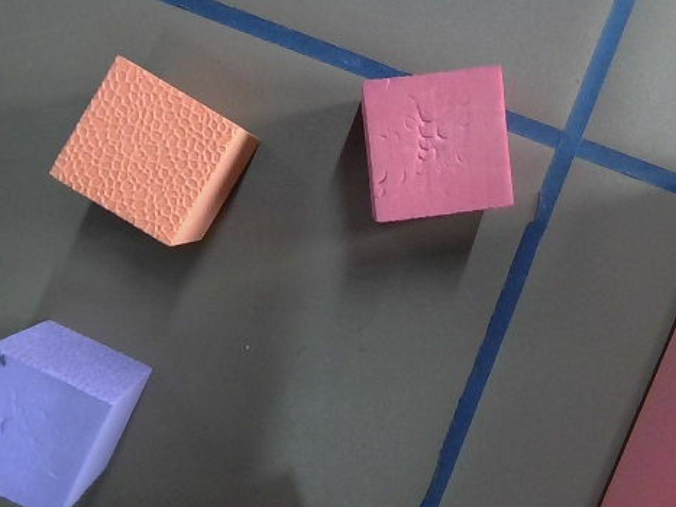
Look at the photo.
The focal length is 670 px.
How far is point x=452, y=232 from me, looking through this camera? In metres, please. Answer in JSON.
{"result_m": 0.35}
What's the camera depth reading for point x=293, y=484? In metres, please. Answer in JSON.
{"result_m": 0.36}
What distance separates point x=657, y=409 from the camera? In metres, please. Answer in JSON.
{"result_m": 0.33}
In three-dimensional space, how far apart are point x=194, y=467 and point x=385, y=252? In metres, please. Answer in JSON.
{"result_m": 0.15}
How far from the camera would you say point x=227, y=129 is? In metres, please. Answer in JSON.
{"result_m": 0.28}
How far apart, point to point, are point x=293, y=484 and point x=452, y=232? In metres, please. Answer in JSON.
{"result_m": 0.16}
